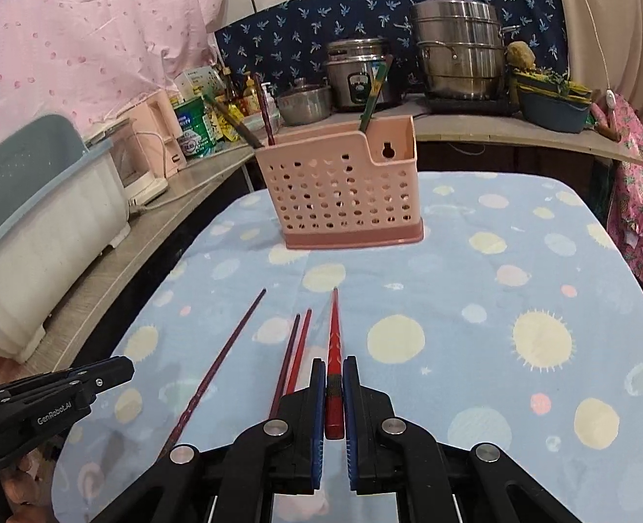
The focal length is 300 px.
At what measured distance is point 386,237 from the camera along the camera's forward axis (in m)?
0.369

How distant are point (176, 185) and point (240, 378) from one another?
0.542m

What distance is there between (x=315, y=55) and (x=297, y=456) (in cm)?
135.3

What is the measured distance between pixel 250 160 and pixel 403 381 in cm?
70.0

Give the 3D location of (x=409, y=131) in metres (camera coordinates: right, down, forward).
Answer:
(0.102, -0.156, 0.325)

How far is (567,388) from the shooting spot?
167 mm

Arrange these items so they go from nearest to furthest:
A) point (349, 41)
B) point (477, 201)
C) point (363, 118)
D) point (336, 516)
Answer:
1. point (336, 516)
2. point (363, 118)
3. point (477, 201)
4. point (349, 41)

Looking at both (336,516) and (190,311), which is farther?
(190,311)

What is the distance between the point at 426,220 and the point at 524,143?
42.5 cm

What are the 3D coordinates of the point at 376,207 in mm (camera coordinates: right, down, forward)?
(64, -64, 348)

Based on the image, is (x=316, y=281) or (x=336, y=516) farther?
(x=316, y=281)

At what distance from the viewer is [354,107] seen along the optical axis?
2.987ft

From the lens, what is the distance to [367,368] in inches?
9.58

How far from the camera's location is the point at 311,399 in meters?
0.086

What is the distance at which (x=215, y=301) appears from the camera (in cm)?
36.8

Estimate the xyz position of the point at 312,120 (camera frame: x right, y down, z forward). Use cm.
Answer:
(-3.3, -46.4, 91.9)

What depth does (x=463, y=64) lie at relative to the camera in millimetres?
640

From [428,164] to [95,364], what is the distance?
31.81 inches

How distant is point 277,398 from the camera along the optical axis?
0.778ft

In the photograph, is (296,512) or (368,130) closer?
(296,512)

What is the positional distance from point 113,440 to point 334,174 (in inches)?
15.36

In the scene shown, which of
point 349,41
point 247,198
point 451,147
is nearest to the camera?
point 247,198

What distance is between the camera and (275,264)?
0.399 m
